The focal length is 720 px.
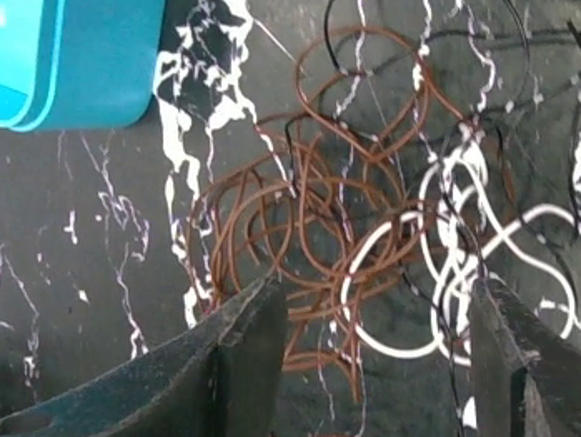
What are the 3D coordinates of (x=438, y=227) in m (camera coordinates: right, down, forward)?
(0.056, 0.003, 0.266)

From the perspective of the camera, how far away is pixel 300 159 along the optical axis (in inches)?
11.64

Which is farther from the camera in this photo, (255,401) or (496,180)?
(496,180)

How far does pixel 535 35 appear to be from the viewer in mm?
235

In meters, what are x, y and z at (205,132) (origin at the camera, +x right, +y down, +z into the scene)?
(-0.035, -0.037, 0.322)

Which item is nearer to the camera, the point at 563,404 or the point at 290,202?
the point at 563,404

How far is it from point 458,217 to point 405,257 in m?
0.028

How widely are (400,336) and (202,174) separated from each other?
4.46 inches

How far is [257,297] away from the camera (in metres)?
0.132

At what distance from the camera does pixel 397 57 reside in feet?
0.871

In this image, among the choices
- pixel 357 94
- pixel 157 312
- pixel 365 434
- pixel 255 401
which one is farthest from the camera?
pixel 157 312

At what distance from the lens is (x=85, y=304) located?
0.382m

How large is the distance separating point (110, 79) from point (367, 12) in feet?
0.371

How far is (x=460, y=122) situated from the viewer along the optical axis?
255mm

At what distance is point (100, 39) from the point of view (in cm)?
30.3

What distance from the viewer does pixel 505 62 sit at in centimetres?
24.2

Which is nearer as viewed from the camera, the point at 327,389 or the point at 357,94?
the point at 357,94

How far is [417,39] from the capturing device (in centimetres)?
26.0

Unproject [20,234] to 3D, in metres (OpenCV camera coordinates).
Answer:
(-0.137, 0.008, 0.402)

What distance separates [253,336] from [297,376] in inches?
7.94

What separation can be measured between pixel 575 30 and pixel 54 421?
0.206 meters

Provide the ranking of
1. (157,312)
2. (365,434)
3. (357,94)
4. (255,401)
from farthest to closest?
(157,312)
(365,434)
(357,94)
(255,401)

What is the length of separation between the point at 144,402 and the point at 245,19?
9.39 inches
